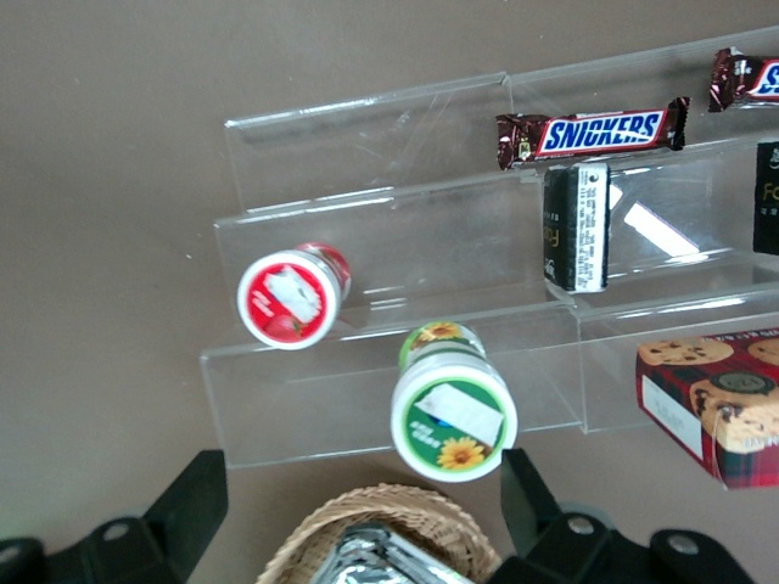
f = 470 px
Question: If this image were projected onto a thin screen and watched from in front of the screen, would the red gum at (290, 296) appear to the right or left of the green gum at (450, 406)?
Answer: Left

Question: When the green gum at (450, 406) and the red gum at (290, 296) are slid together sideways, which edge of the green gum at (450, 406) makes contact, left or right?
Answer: Left

